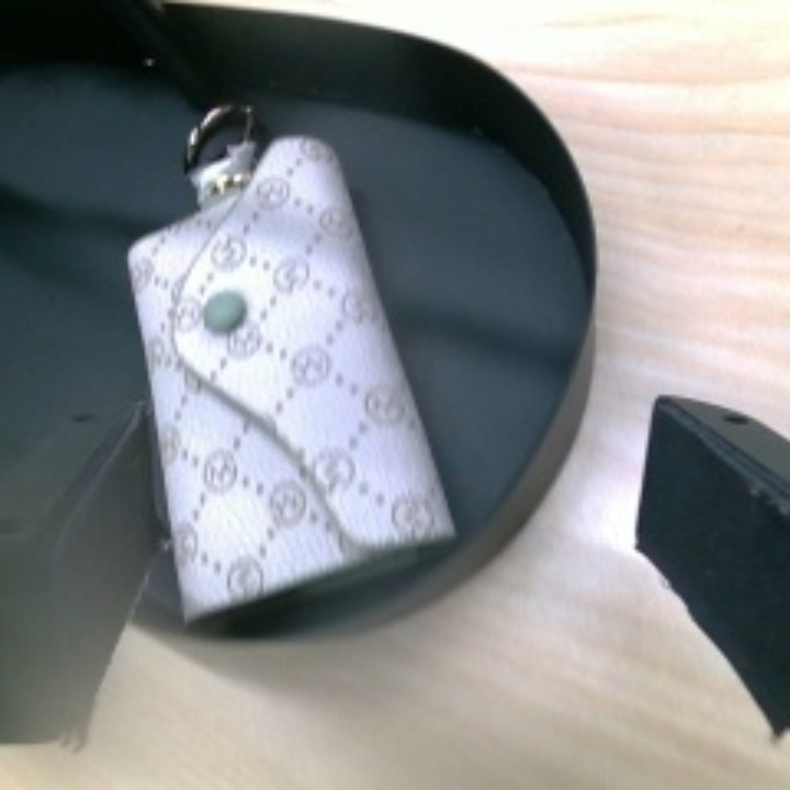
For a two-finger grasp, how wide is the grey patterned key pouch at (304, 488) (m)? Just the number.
0.059
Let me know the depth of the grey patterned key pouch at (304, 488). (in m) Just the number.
0.149
